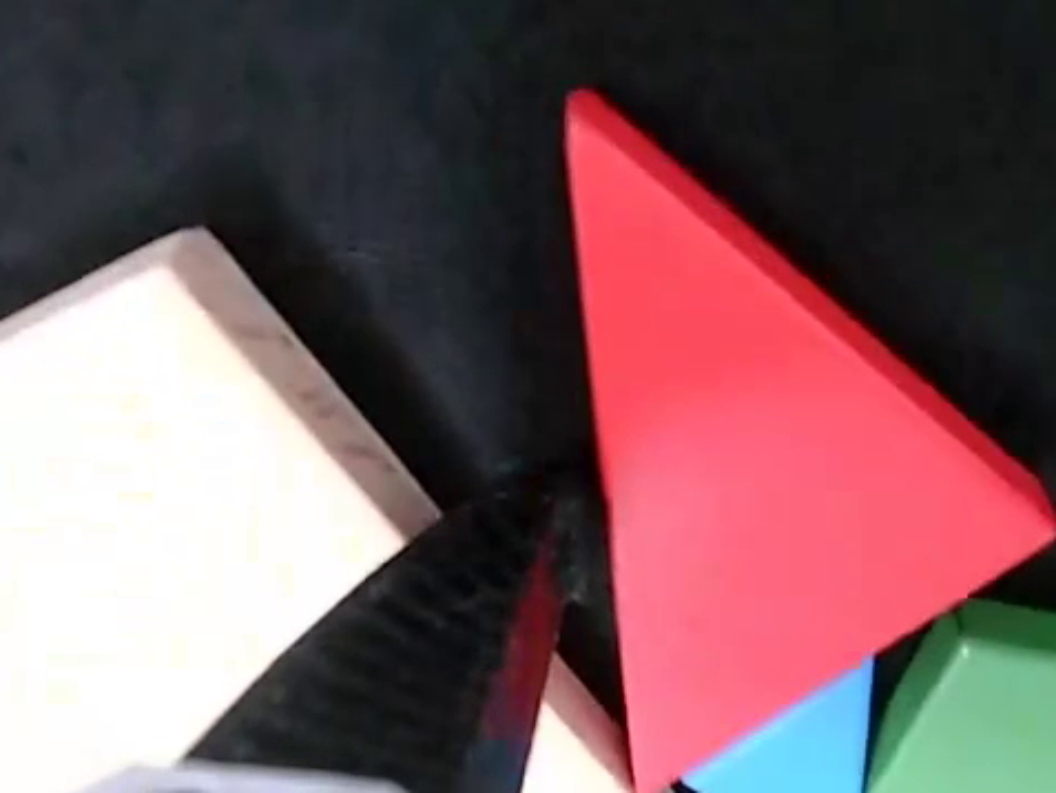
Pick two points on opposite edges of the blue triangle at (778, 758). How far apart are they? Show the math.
True size ≈ 1.9 cm
Opposite edges: (720, 754), (864, 766)
Size in pixels = √((864 - 720)² + (766 - 754)²) = 144 px
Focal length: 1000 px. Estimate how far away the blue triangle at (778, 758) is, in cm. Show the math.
Depth = focal length × true size / size in pixels = 1000 × 1.9 / 144 = 13.2 cm
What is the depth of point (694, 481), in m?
0.11
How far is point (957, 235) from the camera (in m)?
0.10
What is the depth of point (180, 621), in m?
0.13
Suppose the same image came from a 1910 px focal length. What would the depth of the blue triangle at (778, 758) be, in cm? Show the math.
Depth = focal length × true size / size in pixels = 1910 × 1.9 / 144 = 25.2 cm
